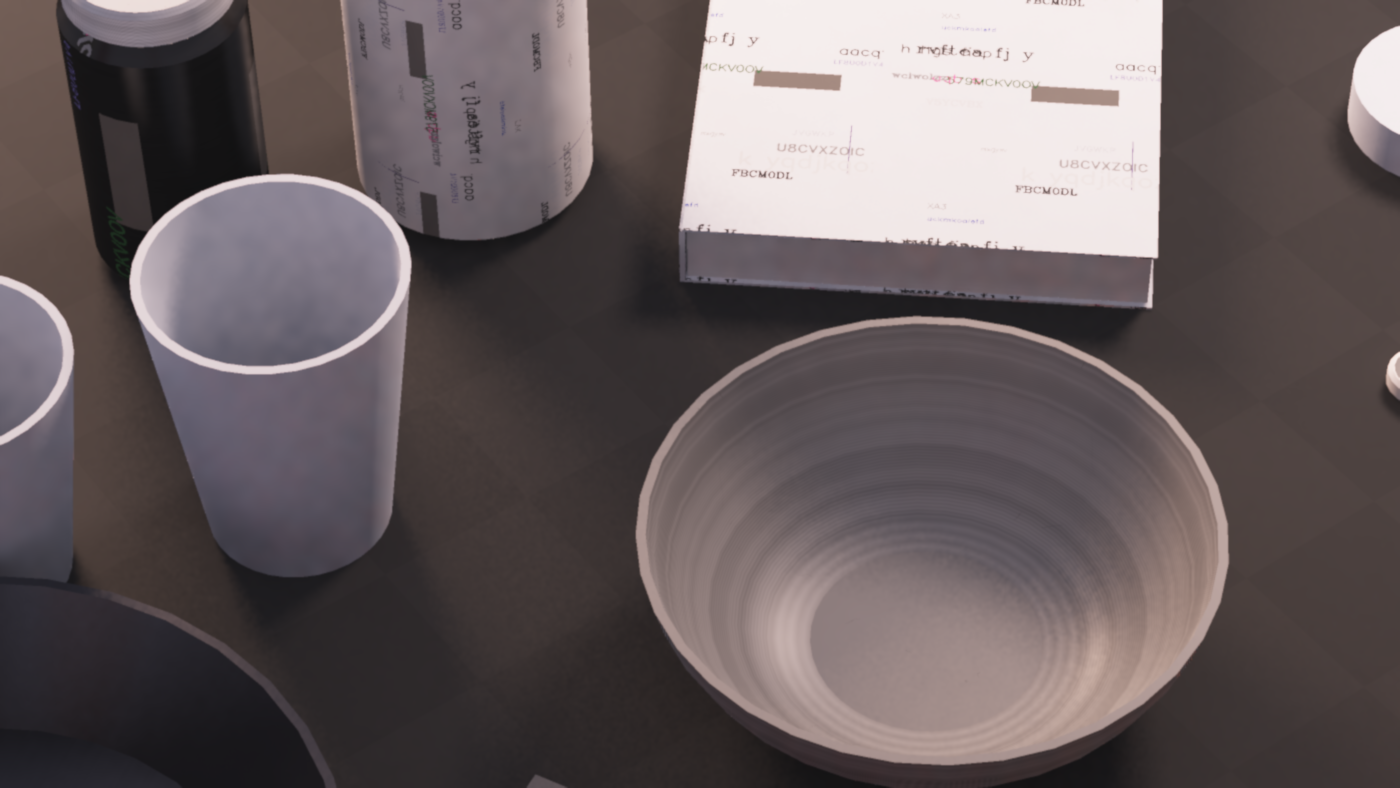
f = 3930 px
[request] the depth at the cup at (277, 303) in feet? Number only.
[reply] 4.1
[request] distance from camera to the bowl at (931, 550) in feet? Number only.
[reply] 4.1
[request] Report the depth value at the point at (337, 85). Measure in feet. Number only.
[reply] 4.6
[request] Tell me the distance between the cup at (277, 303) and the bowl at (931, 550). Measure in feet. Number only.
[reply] 0.7
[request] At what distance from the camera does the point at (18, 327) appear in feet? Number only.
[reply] 4.0
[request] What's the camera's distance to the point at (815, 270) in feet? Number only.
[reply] 4.4
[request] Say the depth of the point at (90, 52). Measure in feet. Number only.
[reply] 4.2
